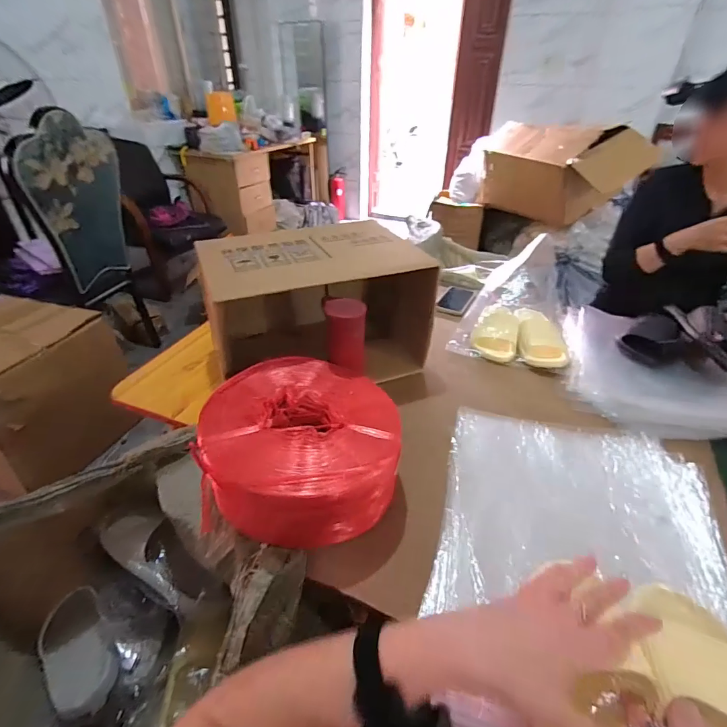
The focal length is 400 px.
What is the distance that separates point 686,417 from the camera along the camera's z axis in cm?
76.5

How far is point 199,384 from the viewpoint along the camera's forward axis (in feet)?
2.83

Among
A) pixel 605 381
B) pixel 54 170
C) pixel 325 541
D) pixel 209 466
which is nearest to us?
pixel 209 466

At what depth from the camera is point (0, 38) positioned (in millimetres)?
1810

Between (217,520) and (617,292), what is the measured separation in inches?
50.32

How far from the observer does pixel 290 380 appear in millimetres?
656

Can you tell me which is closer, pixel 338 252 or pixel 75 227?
pixel 338 252

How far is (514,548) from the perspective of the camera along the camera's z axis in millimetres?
502

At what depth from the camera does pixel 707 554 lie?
1.628 feet

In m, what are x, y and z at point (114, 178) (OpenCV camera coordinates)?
(-1.044, -0.778, 1.676)

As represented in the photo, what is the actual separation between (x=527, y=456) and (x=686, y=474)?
0.721 ft

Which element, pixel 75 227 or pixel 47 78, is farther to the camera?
pixel 47 78

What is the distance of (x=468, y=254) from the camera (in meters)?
1.65

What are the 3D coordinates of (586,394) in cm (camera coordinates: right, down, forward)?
(46.9, 6.4, 83.9)

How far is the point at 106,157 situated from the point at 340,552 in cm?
186.3

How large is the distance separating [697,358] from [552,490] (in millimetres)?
740

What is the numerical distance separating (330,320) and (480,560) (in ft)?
1.35

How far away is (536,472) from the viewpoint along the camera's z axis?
0.59 metres

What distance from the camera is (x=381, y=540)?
0.56m

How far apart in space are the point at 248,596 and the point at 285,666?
0.18 metres

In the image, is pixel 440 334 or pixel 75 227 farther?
pixel 75 227

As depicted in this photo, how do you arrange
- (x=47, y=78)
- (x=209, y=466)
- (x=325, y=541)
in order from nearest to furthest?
1. (x=209, y=466)
2. (x=325, y=541)
3. (x=47, y=78)

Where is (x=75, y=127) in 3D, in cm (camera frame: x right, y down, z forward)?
(-105.7, -86.4, 146.3)
